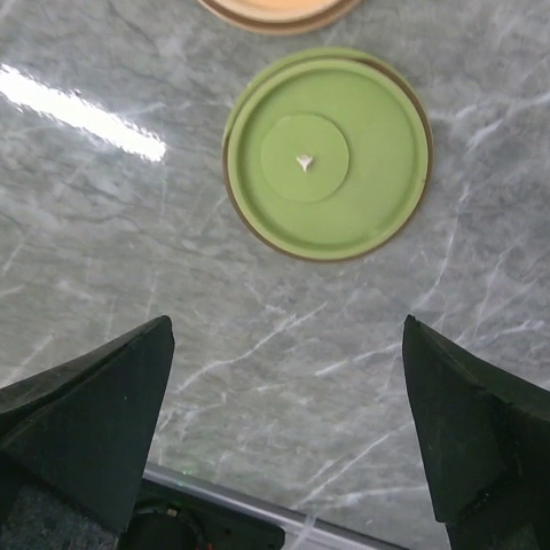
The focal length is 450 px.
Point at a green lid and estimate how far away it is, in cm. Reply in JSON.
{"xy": [327, 148], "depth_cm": 23.6}
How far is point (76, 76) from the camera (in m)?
0.237
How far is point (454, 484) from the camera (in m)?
0.096
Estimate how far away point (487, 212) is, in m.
0.261
